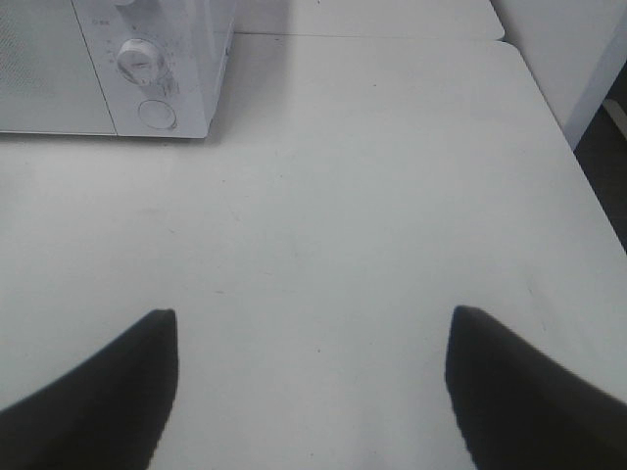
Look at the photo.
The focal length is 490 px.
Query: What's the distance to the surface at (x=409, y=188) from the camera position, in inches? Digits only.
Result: 19.6
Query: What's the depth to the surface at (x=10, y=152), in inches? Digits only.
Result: 20.2
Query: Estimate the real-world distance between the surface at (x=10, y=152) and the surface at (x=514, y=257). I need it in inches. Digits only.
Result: 20.2
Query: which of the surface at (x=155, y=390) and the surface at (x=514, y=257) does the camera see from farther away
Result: surface at (x=514, y=257)
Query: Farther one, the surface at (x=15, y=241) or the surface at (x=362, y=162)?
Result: surface at (x=362, y=162)
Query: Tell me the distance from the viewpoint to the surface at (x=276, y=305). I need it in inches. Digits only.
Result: 15.9
